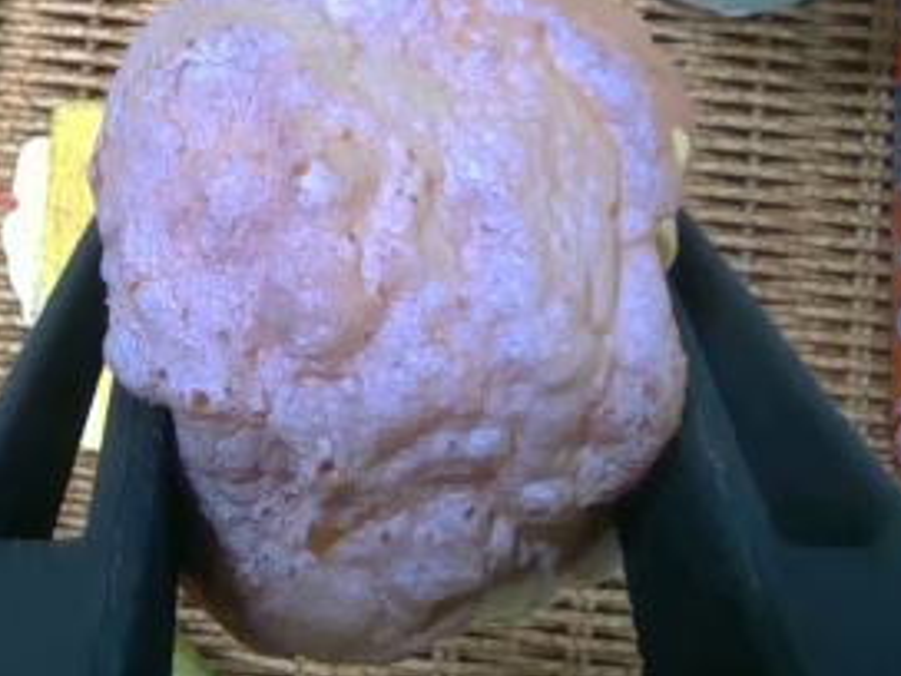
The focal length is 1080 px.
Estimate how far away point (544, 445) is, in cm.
8.0
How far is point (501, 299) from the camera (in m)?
0.08
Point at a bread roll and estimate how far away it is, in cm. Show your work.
Position in the image: (392, 276)
Opposite edges: (106, 281), (666, 288)
Size in the image = sqrt((666 - 106)**2 + (288 - 281)**2) = 560 px
Actual size ~ 4.3 cm
Distance = focal length * actual size / size in the image = 1080 * 4.3 / 560 = 8.3 cm
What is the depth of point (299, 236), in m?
0.08
